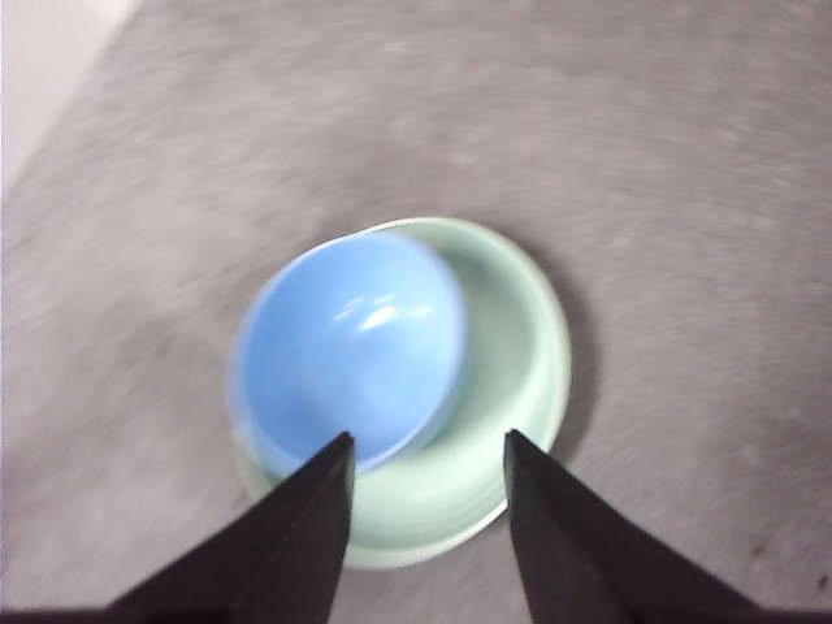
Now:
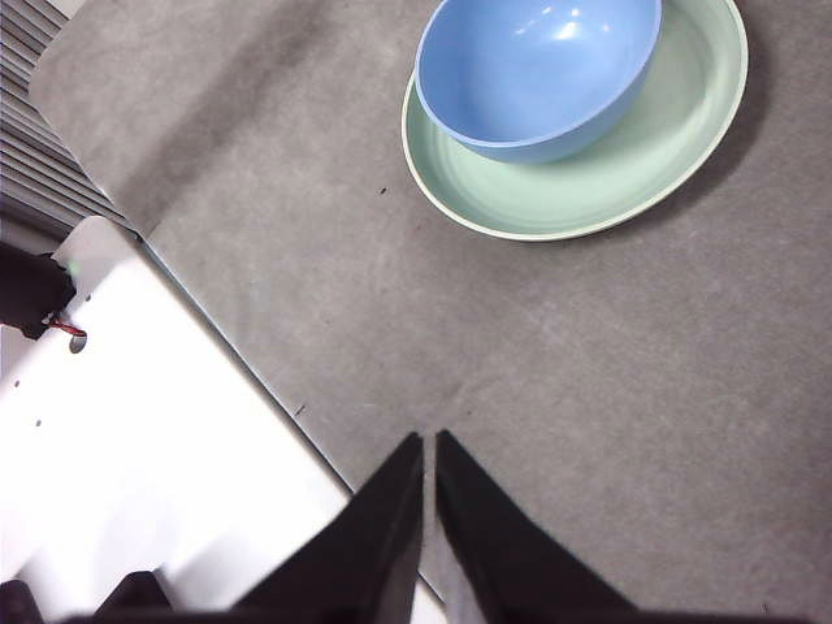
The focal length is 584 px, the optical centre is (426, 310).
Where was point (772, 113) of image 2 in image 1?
[603, 365]
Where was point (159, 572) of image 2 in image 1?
out of view
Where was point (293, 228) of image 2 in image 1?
[149, 557]
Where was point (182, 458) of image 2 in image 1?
out of view
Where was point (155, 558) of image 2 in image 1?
out of view
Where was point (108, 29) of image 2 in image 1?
out of view
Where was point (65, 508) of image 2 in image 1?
out of view
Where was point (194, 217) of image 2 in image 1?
[44, 556]
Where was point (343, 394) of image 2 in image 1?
out of view
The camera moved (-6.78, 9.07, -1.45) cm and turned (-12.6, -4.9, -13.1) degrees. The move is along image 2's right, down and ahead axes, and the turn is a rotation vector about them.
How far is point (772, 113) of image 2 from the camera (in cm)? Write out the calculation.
Same point in image 1: (603, 365)
Lens distortion: small
Without the rotation = (603, 365) rotated by (12.6, 4.9, 13.1) degrees = (655, 283)
Disparity in y = 283 - 113 = 170 px
Pixels from centre = 283 - 310 = -27 px
Depth = (focal length · move down - pixels from centre · move ahead) / disparity = (584 · 9.07 - (-27) · (-1.45)) / 170 = (5296.88 - 39.15) / 170 = 5257.73 / 170 = 30.9 cm
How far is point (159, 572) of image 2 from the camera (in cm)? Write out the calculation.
Same point in image 1: out of view, so can't triangulate
Depth ≈ 38.0 cm
